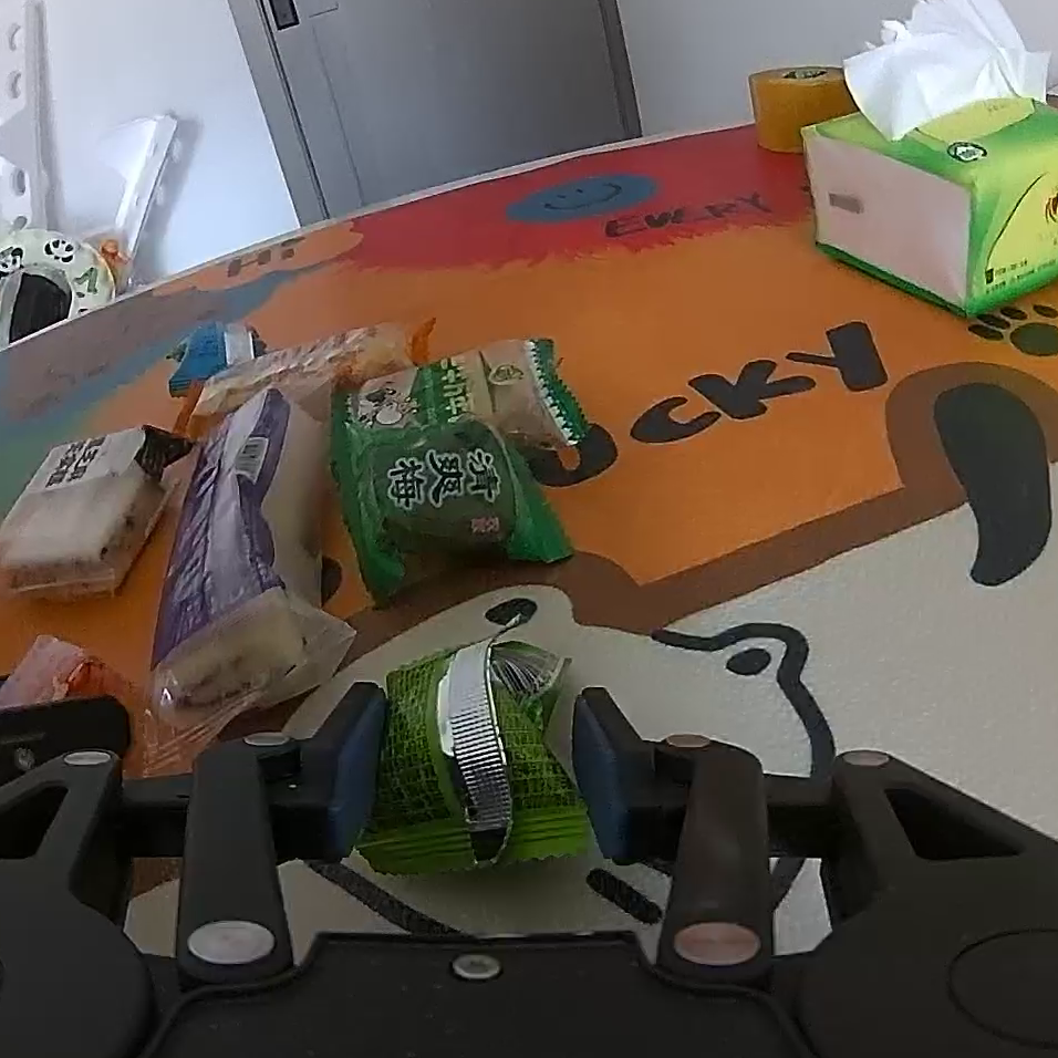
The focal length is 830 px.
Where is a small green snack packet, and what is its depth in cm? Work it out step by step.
Location: (431, 494)
Endpoints: (342, 503), (524, 459)
Span in the image = sqrt((524 - 342)^2 + (503 - 459)^2) = 187 px
True span: about 5.0 cm
Distance from the camera = focal length * true span / span in the image = 830 * 5.0 / 187 = 22.2 cm
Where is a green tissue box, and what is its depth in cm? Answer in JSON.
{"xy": [1003, 194], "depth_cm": 24.2}
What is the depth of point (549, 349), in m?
0.283
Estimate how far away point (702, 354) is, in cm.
29.4
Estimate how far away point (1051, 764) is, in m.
0.133
